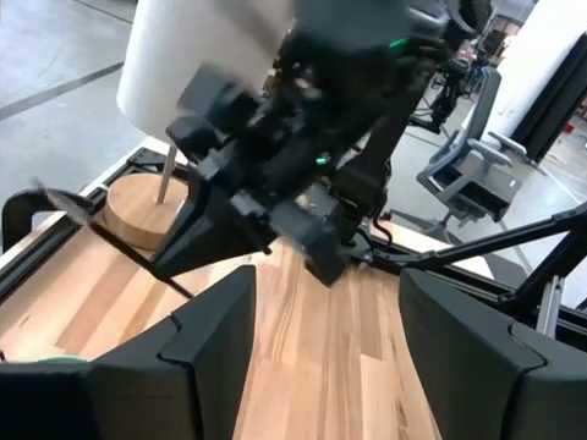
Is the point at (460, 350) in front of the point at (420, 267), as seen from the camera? yes
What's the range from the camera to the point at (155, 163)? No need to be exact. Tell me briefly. 27 inches, roughly.
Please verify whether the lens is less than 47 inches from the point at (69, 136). no
